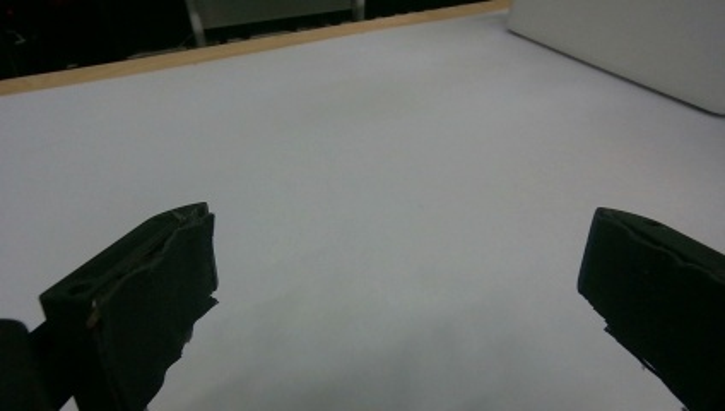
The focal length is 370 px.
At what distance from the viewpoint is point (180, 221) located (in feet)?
0.249

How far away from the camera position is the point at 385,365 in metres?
0.160

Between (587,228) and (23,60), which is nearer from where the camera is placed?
(587,228)

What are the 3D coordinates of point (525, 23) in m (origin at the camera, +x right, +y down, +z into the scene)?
(0.195, -0.219, 0.441)

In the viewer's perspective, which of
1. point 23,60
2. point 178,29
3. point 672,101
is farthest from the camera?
point 178,29

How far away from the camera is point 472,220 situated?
0.224 metres

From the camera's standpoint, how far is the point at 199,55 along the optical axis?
1.405 ft

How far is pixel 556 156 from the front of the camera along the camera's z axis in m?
0.275

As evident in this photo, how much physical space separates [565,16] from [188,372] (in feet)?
1.541

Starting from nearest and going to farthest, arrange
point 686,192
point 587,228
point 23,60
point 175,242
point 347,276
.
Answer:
point 175,242, point 347,276, point 587,228, point 686,192, point 23,60

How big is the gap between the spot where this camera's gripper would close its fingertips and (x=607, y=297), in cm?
5.6

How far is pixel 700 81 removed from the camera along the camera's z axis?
319mm

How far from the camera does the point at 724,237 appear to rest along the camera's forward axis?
0.724 ft

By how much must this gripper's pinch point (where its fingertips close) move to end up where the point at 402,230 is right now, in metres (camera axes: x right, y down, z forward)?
(0.014, 0.007, 0.103)

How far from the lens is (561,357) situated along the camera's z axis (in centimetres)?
16.4

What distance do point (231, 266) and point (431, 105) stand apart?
0.220 meters

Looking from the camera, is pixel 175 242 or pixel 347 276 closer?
pixel 175 242

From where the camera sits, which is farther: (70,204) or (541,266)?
(70,204)

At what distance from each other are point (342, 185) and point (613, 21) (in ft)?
1.074

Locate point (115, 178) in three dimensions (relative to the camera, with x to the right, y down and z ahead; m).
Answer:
(-0.162, -0.018, 0.242)

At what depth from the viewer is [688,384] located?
0.066 m

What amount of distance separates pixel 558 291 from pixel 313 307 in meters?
0.124

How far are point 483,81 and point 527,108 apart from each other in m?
0.059

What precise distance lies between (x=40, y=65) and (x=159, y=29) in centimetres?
61.2

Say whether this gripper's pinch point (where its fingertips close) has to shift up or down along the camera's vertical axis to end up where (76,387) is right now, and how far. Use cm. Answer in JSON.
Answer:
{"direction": "down", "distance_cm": 2.1}

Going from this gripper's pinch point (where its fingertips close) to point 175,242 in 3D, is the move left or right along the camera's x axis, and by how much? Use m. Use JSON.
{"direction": "left", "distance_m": 0.045}

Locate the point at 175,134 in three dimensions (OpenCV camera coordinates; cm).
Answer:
(-14.3, -5.5, 28.2)
